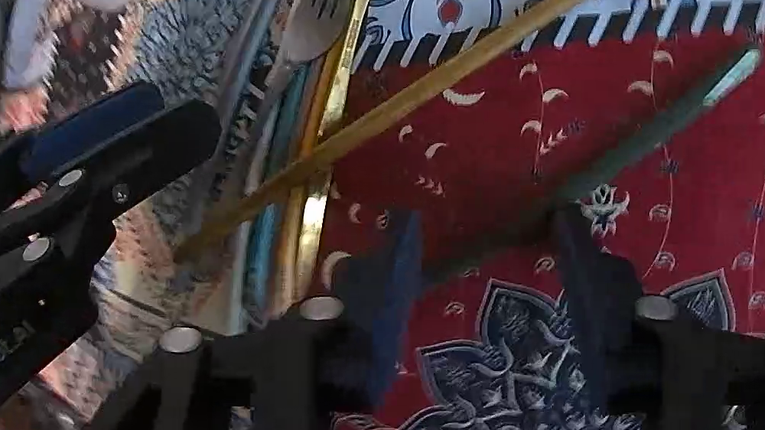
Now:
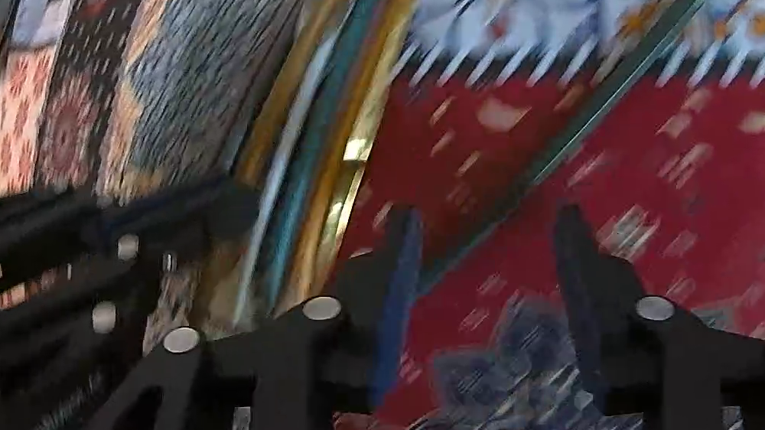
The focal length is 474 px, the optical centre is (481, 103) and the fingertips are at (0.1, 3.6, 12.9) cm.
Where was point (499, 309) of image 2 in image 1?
[480, 296]
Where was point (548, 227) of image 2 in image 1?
[525, 208]
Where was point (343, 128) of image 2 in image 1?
[311, 125]
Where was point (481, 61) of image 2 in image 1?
[438, 41]
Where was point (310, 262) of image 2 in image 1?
[293, 262]
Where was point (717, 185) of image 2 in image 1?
[695, 144]
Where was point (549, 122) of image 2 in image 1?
[511, 94]
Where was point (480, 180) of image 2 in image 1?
[448, 161]
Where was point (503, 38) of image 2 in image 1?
[458, 15]
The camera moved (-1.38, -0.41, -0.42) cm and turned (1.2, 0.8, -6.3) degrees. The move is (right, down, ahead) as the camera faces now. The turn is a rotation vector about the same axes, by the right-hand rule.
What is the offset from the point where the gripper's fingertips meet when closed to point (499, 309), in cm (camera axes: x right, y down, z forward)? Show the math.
Same point in image 1: (480, 296)
Lens distortion: small
With the camera's turn undone = (480, 296) rotated by (-1.2, -0.8, 6.3) degrees = (451, 306)
Shift in x = 451 − 499 = -48 px
Pixels from centre = 451 − 481 = -30 px
Depth = (focal length × move right − pixels from centre × move ahead) / shift = (474 × (-1.38) − (-30) × (-0.42)) / (-48) = (-654.12 − 12.6) / (-48) = -666.72 / (-48) = 13.9 cm
Right of the camera ≈ 0.6 cm
Down from the camera ≈ 6.5 cm
From the fingertips = (right, down, depth) − fingertips = (0.6, 6.5, 13.9) − (0.1, 3.6, 12.9) = (0.5, 2.9, 1.0) cm
Between the fingers? no
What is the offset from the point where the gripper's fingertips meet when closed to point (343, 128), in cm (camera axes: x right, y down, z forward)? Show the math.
Same point in image 1: (311, 125)
Lens distortion: too large to triangulate
Depth by eye ≈ 15.9 cm
Right of the camera ≈ -4.8 cm
Down from the camera ≈ 0.9 cm
From the fingertips = (right, down, depth) − fingertips = (-4.8, 0.9, 15.9) − (0.1, 3.6, 12.9) = (-4.9, -2.7, 3.0) cm
Between the fingers? no
